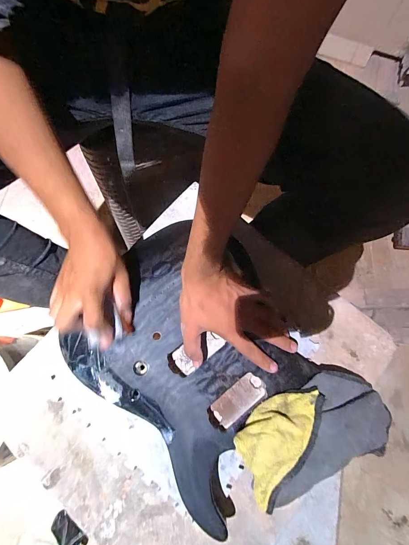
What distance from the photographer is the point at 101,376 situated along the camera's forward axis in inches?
15.48

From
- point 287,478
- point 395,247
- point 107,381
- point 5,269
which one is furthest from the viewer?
point 395,247

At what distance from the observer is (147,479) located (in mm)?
398

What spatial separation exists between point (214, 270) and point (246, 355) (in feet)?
0.396

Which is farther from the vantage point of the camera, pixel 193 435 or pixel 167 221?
pixel 167 221

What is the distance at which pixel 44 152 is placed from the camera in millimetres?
326

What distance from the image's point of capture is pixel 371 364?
453mm

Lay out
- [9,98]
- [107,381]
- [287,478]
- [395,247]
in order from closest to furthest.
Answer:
[9,98] → [287,478] → [107,381] → [395,247]

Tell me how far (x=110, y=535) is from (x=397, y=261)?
0.963 meters

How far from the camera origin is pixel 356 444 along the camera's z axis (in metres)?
0.351

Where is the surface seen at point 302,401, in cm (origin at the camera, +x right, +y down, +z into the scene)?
(12.4, 16.3, 36.1)

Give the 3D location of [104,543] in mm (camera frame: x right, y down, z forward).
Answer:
(-135, 368, 385)

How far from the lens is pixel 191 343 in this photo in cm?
37.9

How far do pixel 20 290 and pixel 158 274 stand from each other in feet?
0.834

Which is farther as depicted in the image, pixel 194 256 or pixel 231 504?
pixel 231 504

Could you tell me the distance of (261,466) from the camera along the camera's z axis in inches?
13.19

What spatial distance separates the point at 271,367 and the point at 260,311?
7.7 centimetres

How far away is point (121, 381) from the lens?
39.0cm

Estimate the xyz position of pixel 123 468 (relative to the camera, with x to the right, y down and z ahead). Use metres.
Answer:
(-0.117, 0.281, 0.408)

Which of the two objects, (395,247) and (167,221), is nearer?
(167,221)

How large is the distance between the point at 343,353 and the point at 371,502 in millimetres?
581

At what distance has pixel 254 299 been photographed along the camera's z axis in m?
0.412

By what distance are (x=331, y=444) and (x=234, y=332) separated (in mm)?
175
